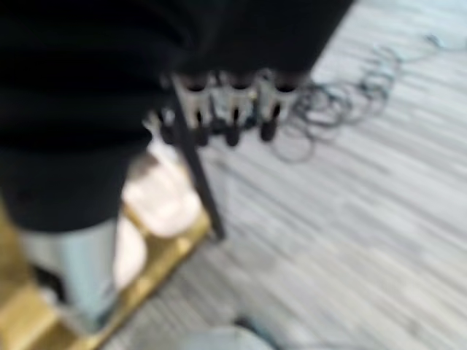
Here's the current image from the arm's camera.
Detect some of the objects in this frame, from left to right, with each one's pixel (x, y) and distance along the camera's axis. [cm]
1. white slipper: [164, 200], 41.1 cm
2. coiled black cable: [319, 114], 88.3 cm

